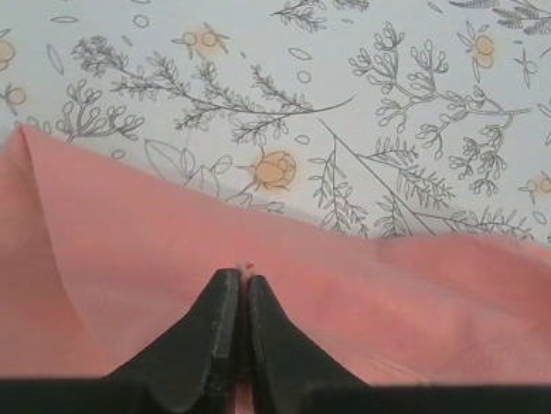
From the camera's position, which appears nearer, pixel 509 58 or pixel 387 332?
pixel 387 332

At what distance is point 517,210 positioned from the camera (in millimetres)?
289

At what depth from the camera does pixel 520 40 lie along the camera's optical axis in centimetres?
30.1

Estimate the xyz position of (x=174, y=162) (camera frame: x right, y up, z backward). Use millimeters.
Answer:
(-45, 20, -245)

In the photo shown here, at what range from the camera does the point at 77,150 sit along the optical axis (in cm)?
22.9

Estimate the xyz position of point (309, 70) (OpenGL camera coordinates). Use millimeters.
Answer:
(16, 65, -267)

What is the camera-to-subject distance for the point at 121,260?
22.3 cm

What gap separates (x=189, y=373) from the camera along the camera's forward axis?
0.08m

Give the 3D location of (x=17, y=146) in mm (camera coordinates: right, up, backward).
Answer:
(-108, 25, -226)

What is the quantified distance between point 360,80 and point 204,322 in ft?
0.65

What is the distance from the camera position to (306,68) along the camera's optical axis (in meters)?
0.27

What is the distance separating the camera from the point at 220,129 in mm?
252

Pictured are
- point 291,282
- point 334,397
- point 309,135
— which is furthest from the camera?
point 309,135

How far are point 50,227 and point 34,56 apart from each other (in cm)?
7.6

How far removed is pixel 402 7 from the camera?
0.933ft

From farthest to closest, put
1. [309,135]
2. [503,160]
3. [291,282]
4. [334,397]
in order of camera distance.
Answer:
1. [503,160]
2. [309,135]
3. [291,282]
4. [334,397]

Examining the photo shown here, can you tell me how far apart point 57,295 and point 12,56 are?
0.341 ft

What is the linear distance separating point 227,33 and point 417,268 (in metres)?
0.14

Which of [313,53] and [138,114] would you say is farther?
[313,53]

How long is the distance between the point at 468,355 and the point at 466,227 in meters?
0.06

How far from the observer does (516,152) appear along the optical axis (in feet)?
0.96

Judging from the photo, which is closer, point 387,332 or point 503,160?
point 387,332

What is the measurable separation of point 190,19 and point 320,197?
0.333ft
